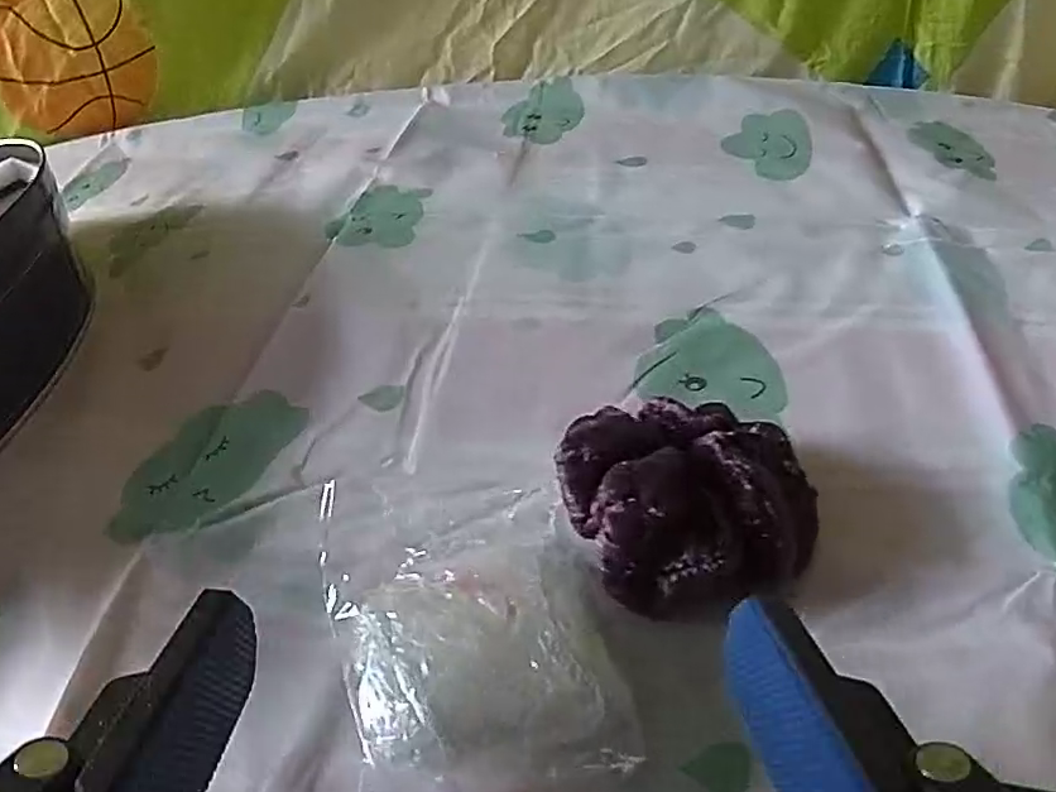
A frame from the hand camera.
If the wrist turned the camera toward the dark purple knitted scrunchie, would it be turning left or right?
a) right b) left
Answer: a
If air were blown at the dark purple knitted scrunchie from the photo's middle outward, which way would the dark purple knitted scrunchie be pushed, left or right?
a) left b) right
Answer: b
